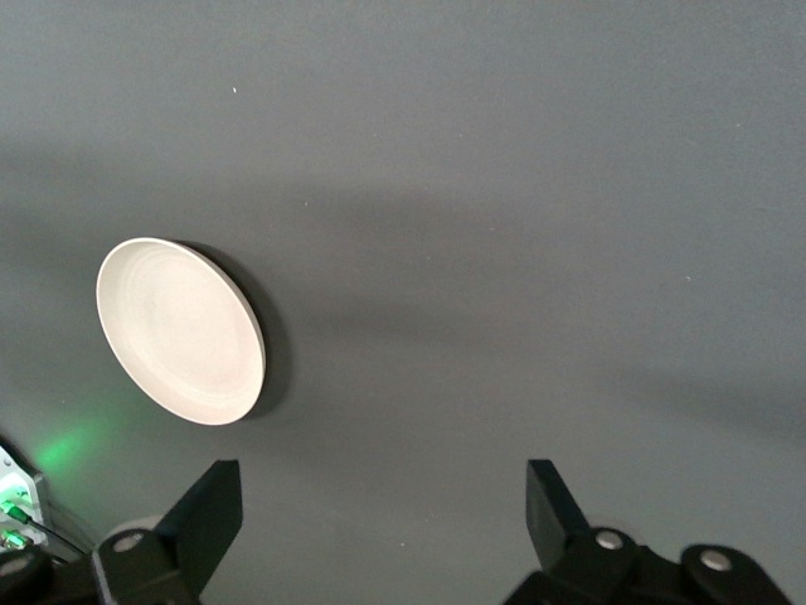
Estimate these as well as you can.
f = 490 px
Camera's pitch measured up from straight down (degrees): 31
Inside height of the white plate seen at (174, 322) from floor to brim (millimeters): 18
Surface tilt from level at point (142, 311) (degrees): 9
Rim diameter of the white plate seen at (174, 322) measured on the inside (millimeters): 184
